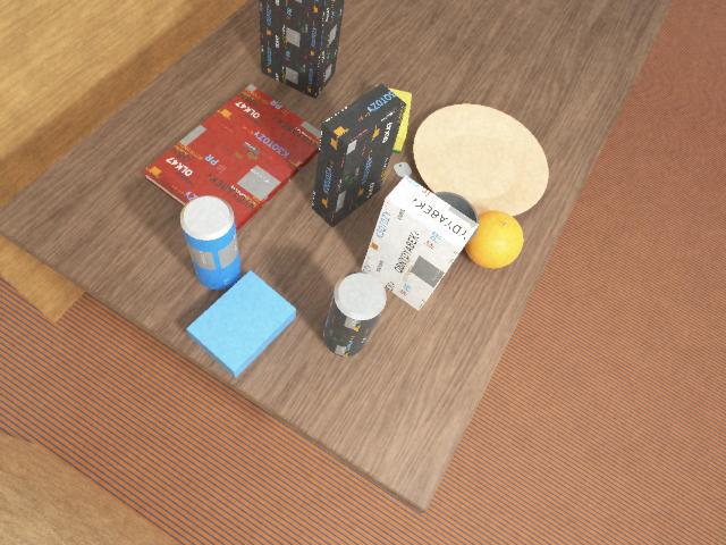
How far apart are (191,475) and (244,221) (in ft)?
2.24

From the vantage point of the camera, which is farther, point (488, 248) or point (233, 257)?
point (488, 248)

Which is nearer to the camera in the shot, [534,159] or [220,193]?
[220,193]

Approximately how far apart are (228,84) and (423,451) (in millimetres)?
584

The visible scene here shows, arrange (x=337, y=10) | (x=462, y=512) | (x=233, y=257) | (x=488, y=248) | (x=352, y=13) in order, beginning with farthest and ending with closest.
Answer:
(x=462, y=512), (x=352, y=13), (x=337, y=10), (x=488, y=248), (x=233, y=257)

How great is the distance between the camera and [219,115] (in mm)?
734

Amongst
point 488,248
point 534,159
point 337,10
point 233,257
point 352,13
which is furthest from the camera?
point 352,13

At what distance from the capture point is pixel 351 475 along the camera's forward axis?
1.15 m

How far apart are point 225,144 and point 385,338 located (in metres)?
0.34

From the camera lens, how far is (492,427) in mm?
1241

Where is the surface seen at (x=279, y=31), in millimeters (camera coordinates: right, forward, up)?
(-114, 714, 330)

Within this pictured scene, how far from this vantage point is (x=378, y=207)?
2.380ft

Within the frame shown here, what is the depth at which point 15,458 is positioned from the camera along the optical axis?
80.8 cm

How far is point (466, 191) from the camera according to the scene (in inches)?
29.75

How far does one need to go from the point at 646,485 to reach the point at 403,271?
3.328ft

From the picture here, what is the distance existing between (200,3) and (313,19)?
19.53 inches

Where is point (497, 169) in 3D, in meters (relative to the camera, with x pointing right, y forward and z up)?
(0.201, 0.782, 0.154)

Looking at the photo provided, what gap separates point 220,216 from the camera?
0.53 meters

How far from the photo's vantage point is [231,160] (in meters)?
0.70

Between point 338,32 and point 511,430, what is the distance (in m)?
0.96

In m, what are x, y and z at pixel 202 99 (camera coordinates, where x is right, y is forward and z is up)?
(-0.234, 0.760, 0.252)

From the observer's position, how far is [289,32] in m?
0.71
